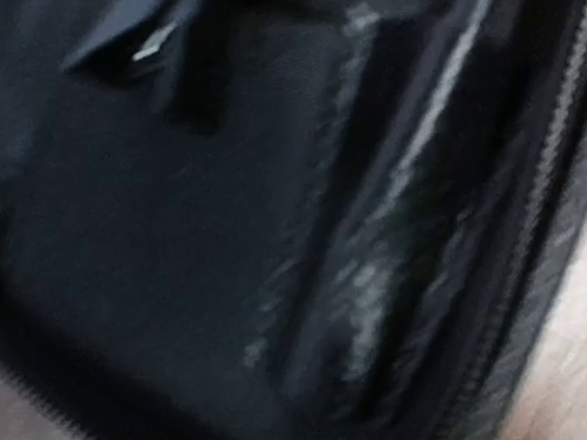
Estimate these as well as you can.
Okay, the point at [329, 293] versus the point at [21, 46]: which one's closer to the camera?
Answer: The point at [329, 293].
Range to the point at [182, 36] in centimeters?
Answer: Approx. 7.7 cm.
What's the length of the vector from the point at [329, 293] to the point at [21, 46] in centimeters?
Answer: Approx. 7.3 cm.
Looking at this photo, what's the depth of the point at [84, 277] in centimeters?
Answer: Approx. 9.1 cm.
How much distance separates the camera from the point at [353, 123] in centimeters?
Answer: Approx. 7.5 cm.
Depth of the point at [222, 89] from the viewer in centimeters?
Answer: Approx. 8.2 cm.
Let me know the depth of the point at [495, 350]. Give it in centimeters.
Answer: Approx. 6.6 cm.
